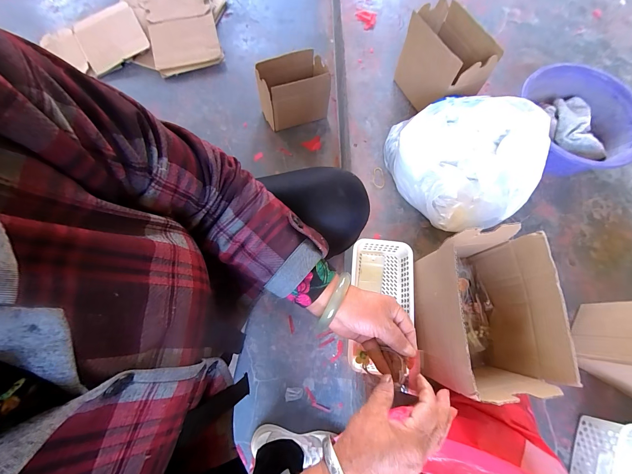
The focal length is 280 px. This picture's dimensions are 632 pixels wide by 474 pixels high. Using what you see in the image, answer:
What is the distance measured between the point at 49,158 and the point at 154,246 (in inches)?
3.40

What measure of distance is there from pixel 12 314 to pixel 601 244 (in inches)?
38.35

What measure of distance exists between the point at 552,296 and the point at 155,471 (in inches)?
20.93

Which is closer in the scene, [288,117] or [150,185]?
[150,185]

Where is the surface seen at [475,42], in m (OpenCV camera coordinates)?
(0.365, -0.447, 0.632)

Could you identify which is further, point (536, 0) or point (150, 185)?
point (536, 0)

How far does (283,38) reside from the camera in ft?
3.538

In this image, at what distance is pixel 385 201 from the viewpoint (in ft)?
2.260

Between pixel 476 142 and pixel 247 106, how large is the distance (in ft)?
2.581

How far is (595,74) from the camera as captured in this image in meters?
0.667

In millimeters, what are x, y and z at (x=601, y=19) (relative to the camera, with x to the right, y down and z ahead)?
(913, -695, 880)

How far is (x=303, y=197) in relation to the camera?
38.1 cm

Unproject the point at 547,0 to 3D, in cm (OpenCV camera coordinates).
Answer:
(76.5, -78.2, 91.1)

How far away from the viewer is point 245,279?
44.2cm

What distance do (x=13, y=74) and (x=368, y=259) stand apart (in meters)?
0.579

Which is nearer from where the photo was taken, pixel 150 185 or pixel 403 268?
pixel 150 185

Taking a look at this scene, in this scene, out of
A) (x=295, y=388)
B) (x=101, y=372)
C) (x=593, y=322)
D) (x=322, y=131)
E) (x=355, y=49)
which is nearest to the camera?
(x=101, y=372)

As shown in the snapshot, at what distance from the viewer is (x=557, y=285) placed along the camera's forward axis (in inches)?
16.06

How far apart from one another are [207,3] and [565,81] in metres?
1.251

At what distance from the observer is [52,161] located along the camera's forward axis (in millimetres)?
163

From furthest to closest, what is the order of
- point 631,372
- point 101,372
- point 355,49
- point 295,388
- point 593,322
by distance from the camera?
point 355,49
point 295,388
point 593,322
point 631,372
point 101,372

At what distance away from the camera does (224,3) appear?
112.7cm

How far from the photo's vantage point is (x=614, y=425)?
0.491 metres
